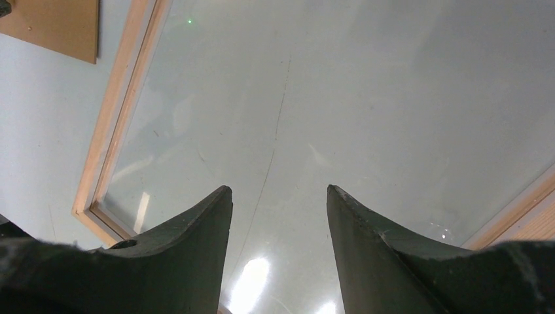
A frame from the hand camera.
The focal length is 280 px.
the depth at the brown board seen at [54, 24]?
27.8 cm
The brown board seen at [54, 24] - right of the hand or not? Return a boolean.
False
